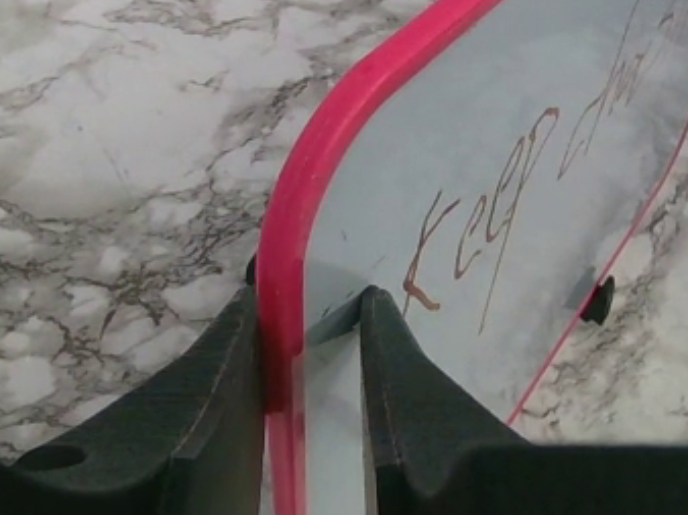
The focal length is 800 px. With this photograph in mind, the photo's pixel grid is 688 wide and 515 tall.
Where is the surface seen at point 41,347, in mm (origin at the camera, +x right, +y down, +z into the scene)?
(-134, 39, 356)

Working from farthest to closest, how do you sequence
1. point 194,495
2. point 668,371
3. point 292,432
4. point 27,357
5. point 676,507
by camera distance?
point 668,371
point 27,357
point 292,432
point 194,495
point 676,507

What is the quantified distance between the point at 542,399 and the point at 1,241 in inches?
11.68

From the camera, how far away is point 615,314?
1.651 ft

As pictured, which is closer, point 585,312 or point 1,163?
point 1,163

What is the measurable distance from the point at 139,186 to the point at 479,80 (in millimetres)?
290

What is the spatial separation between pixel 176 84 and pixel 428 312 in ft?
0.961

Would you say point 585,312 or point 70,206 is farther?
point 585,312

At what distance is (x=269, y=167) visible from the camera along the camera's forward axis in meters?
0.439

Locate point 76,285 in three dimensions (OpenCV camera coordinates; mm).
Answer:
(-124, 13, 372)

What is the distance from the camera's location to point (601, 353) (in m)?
0.486

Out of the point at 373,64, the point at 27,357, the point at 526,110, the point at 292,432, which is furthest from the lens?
the point at 27,357

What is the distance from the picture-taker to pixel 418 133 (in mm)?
132

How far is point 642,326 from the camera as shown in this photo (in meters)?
0.508

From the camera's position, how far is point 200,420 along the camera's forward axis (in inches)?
3.46

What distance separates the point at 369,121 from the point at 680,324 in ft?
1.535

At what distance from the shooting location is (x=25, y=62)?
405 millimetres

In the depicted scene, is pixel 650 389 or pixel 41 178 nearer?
pixel 41 178

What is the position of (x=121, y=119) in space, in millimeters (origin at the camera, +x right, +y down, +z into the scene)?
(-117, -73, 415)

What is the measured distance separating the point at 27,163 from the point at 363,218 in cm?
30.2

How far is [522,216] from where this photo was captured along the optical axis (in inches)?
8.86

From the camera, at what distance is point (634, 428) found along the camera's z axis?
47.4 cm

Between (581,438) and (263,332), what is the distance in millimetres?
372
